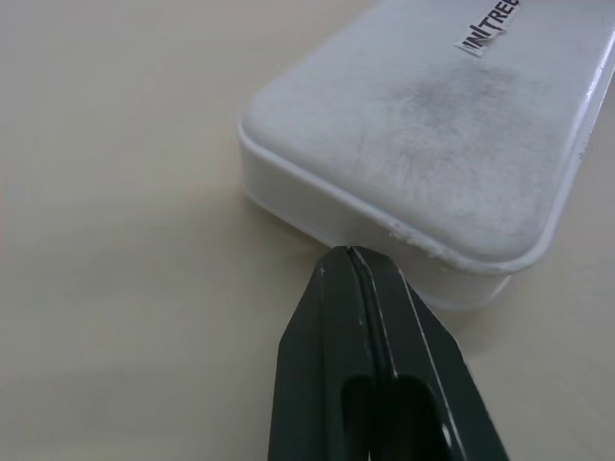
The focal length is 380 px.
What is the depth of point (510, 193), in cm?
8.6
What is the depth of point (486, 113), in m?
0.10
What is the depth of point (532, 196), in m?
0.09
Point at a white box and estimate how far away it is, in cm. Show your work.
Location: (410, 148)
Endpoints: (243, 153), (582, 153)
Size in the image = 582 − 243 = 339 px
Physical size ≈ 9.0 cm
Depth = focal length × physical size / size in the image = 380 × 9.0 / 339 = 10.1 cm
